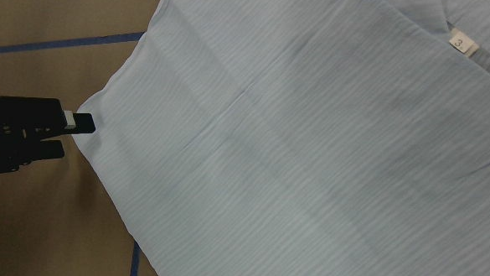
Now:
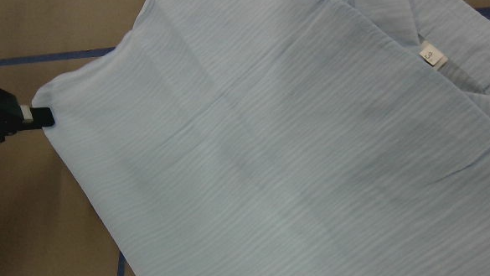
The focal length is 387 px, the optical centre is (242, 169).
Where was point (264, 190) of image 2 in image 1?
[289, 187]
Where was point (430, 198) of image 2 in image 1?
[466, 191]
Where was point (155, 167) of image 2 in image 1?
[175, 167]
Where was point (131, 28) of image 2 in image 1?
[146, 27]
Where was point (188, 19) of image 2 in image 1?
[204, 16]
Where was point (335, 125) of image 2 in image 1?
[362, 118]
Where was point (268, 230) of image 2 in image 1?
[294, 228]
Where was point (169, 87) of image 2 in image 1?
[188, 86]
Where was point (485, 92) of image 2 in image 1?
out of view
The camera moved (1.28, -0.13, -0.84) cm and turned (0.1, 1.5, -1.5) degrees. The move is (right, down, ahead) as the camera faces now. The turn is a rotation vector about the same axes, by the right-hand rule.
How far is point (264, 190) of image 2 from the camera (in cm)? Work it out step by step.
In image 1: (289, 187)
Lens distortion: small
Corrected for the turn = (289, 187) rotated by (-0.1, -1.5, 1.5) degrees = (278, 189)
Shift in x = 278 - 264 = 14 px
Pixels from centre = 278 - 242 = 36 px
Depth = (focal length · move right - pixels from centre · move ahead) / shift = (387 · 1.28 - 36 · (-0.84)) / 14 = (495.36 - (-30.24)) / 14 = 525.6 / 14 = 37.5 cm
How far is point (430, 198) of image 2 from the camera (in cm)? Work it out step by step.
In image 1: (466, 191)
Lens distortion: small
Corrected for the turn = (466, 191) rotated by (-0.1, -1.5, 1.5) degrees = (452, 197)
Shift in x = 452 - 430 = 22 px
Pixels from centre = 452 - 242 = 210 px
Depth = (focal length · move right - pixels from centre · move ahead) / shift = (387 · 1.28 - 210 · (-0.84)) / 22 = (495.36 - (-176.4)) / 22 = 671.76 / 22 = 30.5 cm
